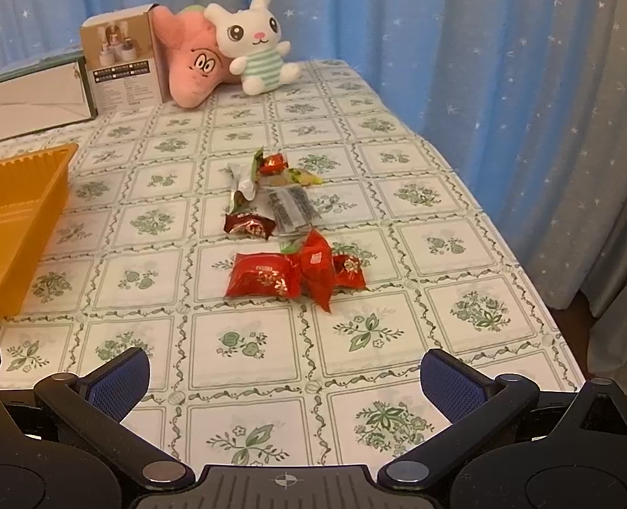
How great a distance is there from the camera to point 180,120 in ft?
2.10

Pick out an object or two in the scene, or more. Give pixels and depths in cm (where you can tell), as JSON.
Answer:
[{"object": "clear packet", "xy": [292, 205]}, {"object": "silver-green wrapper", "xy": [244, 181], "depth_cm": 46.0}, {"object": "small dark red candy", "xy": [247, 223], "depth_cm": 41.3}]

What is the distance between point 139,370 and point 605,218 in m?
1.28

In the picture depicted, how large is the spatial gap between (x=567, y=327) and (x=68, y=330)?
143.4 centimetres

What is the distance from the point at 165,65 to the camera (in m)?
0.69

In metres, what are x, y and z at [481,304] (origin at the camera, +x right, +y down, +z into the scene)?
(0.150, 0.044, 0.349)

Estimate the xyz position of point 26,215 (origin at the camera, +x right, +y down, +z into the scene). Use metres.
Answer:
(-0.382, -0.053, 0.461)

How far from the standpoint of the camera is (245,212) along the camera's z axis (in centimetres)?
45.4

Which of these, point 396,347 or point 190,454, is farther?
point 396,347

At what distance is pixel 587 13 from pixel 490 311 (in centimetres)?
91.8

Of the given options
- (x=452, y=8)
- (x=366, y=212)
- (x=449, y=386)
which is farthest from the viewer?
(x=452, y=8)

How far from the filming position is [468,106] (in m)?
0.93

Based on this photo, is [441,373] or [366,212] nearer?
[441,373]

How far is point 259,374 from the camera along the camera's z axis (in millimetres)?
304

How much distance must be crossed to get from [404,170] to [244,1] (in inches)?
22.85

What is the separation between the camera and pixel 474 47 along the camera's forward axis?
823 millimetres

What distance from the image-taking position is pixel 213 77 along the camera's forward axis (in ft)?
2.26

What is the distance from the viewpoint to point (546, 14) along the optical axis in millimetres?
767
